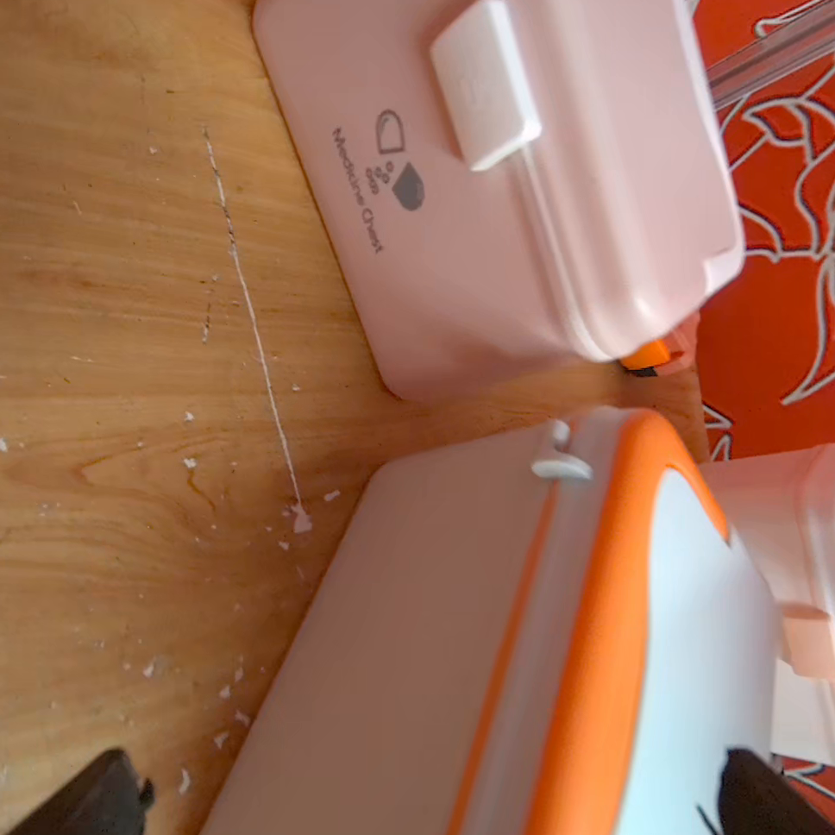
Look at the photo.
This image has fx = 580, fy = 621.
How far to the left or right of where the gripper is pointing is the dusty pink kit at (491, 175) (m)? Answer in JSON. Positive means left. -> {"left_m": -0.023}
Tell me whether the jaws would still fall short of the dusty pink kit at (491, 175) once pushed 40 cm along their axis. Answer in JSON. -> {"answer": false}
